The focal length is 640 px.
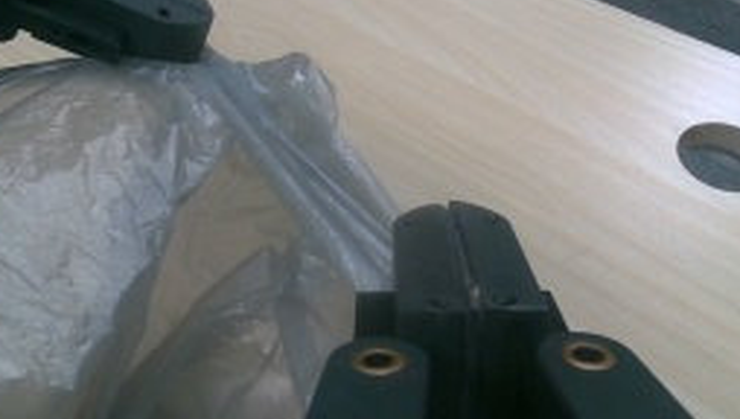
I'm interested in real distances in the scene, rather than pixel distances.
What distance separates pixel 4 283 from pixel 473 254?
91 mm

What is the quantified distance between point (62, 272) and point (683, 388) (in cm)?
24.3

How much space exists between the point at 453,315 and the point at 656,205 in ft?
0.906

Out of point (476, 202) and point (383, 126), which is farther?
point (383, 126)

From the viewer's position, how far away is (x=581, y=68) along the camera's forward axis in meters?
0.384

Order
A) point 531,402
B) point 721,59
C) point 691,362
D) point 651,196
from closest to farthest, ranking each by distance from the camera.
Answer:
point 531,402, point 691,362, point 651,196, point 721,59

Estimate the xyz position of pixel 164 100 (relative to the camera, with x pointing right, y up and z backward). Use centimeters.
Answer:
(-5.3, 2.8, -16.4)

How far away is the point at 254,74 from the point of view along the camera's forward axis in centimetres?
17.4

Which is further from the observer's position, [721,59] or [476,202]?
[721,59]

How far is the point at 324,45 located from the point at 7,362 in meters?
0.329

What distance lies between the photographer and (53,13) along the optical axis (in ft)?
0.550

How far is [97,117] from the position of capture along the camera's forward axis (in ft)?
0.507

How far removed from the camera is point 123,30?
0.172 meters

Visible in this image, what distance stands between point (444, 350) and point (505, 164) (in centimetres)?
27.4

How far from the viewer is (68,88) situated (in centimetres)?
16.3

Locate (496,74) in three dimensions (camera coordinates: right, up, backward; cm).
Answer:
(7.8, 8.3, -38.6)

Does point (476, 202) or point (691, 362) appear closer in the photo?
point (691, 362)

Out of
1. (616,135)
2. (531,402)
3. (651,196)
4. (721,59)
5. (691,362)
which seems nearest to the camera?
(531,402)

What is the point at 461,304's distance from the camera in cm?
8.1

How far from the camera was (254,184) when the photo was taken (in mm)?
152

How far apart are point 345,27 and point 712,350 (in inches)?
11.40

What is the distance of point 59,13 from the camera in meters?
0.168

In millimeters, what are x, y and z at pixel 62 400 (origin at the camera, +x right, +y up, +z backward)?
(-56, -35, -117)
